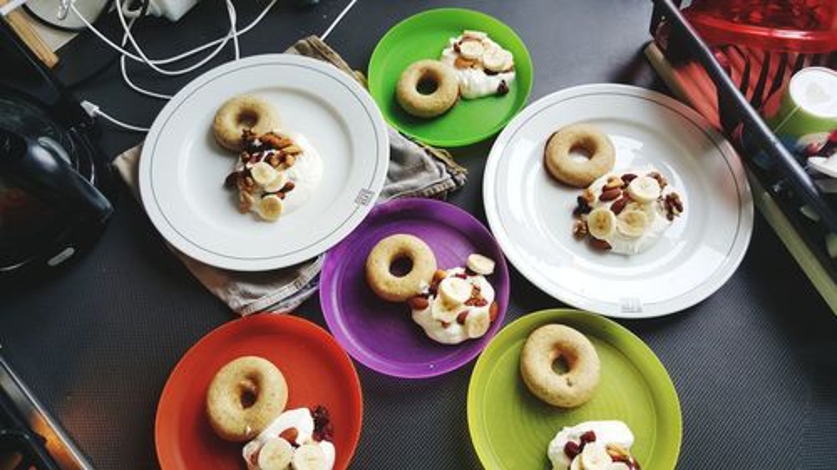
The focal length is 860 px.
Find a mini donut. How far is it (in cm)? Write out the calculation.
Position in the image: (245, 398)
Edge pixels: (216, 432), (273, 365)
Size in the image = √((273 - 216)² + (432 - 365)²) = 88 px
Physical size ≈ 8.0 cm
Depth = focal length · physical size / size in the image = 860 · 8.0 / 88 = 78.2 cm
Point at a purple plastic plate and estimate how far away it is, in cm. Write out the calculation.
Position in the image: (394, 320)
Edge pixels: (357, 360), (457, 208)
Size in the image = √((457 - 357)² + (360 - 208)²) = 182 px
Physical size ≈ 18.0 cm
Depth = focal length · physical size / size in the image = 860 · 18.0 / 182 = 85.1 cm
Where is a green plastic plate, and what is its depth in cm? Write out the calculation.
Position in the image: (431, 47)
Edge pixels: (372, 54), (524, 102)
Size in the image = √((524 - 372)² + (102 - 54)²) = 159 px
Physical size ≈ 17.9 cm
Depth = focal length · physical size / size in the image = 860 · 17.9 / 159 = 96.8 cm
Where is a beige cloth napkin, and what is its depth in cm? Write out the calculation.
Position in the image: (305, 275)
Edge pixels: (198, 278), (432, 148)
Size in the image = √((432 - 198)² + (278 - 148)²) = 268 px
Physical size ≈ 26.6 cm
Depth = focal length · physical size / size in the image = 860 · 26.6 / 268 = 85.4 cm
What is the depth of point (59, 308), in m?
0.860
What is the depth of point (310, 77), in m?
0.936
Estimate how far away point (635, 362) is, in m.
0.803
